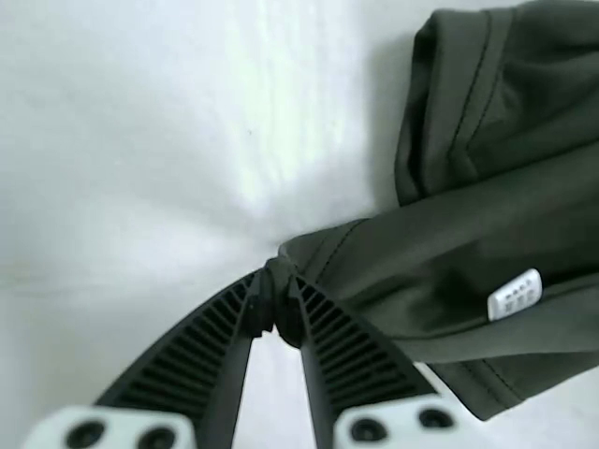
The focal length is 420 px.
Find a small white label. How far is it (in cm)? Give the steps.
Pixel: (514, 295)
Edge pixels: (488, 314), (541, 280)
Size in the image = √((541 - 488)² + (314 - 280)²) = 63 px
Real size ≈ 2.1 cm
Distance from the camera = focal length × real size / size in the image = 420 × 2.1 / 63 = 14.0 cm
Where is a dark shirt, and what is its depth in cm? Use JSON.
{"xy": [468, 242], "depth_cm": 13.8}
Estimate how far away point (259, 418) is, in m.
0.188
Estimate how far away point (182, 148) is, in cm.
14.1
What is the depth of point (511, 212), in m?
0.131
